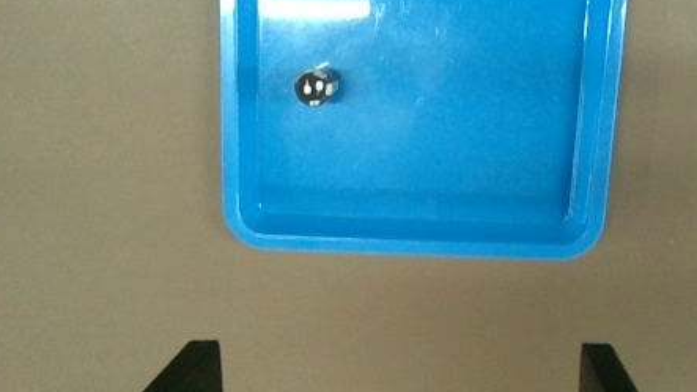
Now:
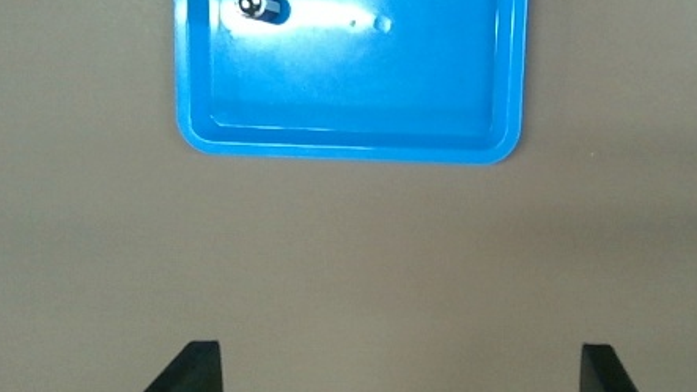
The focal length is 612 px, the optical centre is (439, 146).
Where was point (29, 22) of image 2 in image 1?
[46, 98]
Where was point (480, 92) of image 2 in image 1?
[558, 178]
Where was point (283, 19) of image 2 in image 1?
[342, 99]
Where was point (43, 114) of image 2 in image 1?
[63, 200]
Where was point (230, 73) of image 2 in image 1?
[281, 156]
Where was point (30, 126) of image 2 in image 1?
[49, 214]
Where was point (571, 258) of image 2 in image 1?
[646, 350]
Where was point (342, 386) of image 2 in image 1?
out of view
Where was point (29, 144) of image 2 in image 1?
[47, 233]
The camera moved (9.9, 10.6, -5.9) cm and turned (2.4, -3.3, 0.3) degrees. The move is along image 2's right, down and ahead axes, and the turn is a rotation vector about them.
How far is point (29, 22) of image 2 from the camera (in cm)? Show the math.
In image 1: (46, 98)
Lens distortion: small
Corrected for the turn = (46, 98) rotated by (-2.4, 3.3, -0.3) degrees = (95, 127)
Shift in y = 127 - 22 = 105 px
Pixels from centre = 127 - 146 = -19 px
Depth = (focal length · move down - pixels from centre · move ahead) / shift = (612 · 10.6 - (-19) · (-5.9)) / 105 = (6487.2 - 112.1) / 105 = 6375.1 / 105 = 60.7 cm
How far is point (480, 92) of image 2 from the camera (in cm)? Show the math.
In image 1: (558, 178)
Lens distortion: small
Corrected for the turn = (558, 178) rotated by (-2.4, 3.3, -0.3) degrees = (596, 204)
Shift in x = 596 - 480 = 116 px
Pixels from centre = 596 - 439 = 157 px
Depth = (focal length · move right - pixels from centre · move ahead) / shift = (612 · 9.9 - 157 · (-5.9)) / 116 = (6058.8 - (-926.3)) / 116 = 6985.1 / 116 = 60.2 cm
